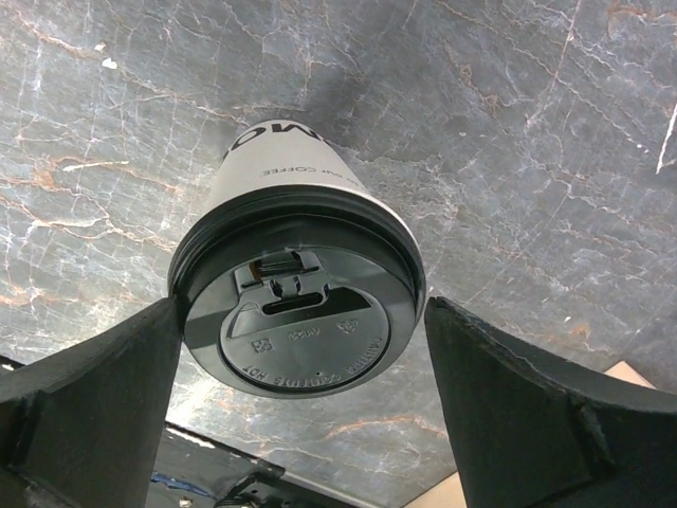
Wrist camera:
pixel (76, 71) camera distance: 8 inches
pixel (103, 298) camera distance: 11 inches
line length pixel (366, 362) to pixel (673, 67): 10 inches
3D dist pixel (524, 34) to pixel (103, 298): 11 inches
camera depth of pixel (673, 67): 10 inches
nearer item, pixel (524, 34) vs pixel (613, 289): pixel (524, 34)
